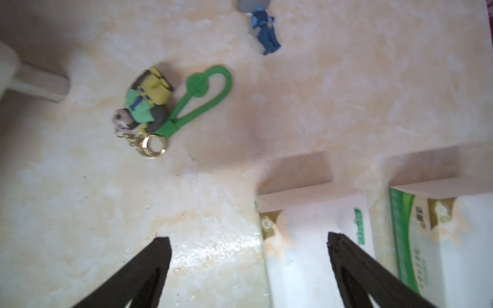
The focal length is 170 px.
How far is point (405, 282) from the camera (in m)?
0.182
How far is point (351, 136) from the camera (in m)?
0.191
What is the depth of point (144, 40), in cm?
18.0
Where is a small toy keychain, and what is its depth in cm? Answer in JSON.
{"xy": [144, 116], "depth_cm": 16.2}
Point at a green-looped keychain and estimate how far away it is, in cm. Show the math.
Location: (197, 82)
Endpoints: (137, 149), (227, 69)
Size in pixels = √((227 − 137)² + (149 − 69)²) = 120 px
Actual size ≈ 11.9 cm
Depth = focal length × actual size ÷ size in pixels = 170 × 11.9 ÷ 120 = 16.9 cm
